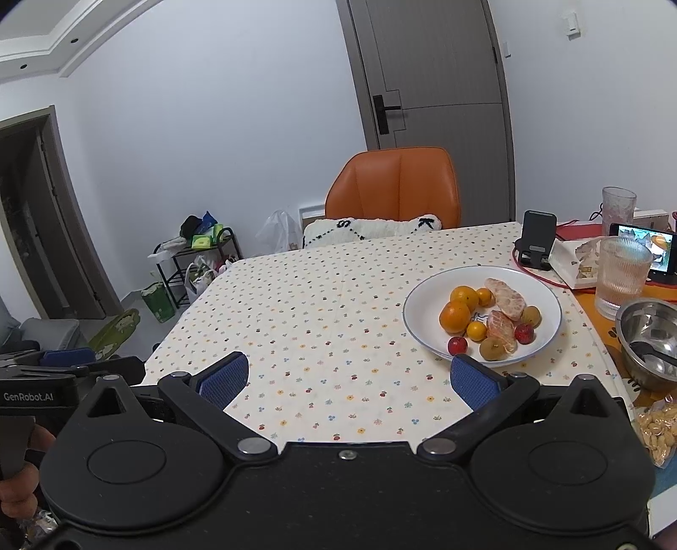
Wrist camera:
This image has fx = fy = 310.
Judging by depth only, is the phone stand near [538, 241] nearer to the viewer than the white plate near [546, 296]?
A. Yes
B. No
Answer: B. No
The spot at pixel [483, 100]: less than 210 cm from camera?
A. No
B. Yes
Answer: B. Yes
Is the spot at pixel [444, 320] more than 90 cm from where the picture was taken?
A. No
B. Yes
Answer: A. No
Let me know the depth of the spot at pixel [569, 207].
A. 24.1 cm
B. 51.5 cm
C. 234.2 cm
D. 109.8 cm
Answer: D. 109.8 cm
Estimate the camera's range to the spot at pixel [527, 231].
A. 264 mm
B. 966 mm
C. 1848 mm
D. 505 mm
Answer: D. 505 mm
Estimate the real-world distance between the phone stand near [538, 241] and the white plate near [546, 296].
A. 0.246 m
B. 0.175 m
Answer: B. 0.175 m
